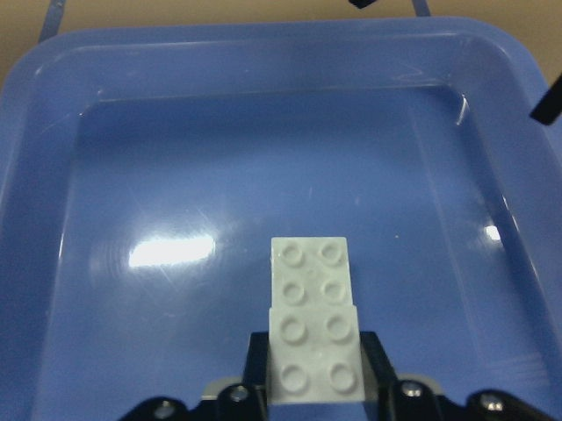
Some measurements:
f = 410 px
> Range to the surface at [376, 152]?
21.6 cm
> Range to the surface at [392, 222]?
19.8 cm
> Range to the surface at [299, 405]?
16.2 cm
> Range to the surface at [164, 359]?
16.8 cm
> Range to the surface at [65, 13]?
25.8 cm
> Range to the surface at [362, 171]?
21.1 cm
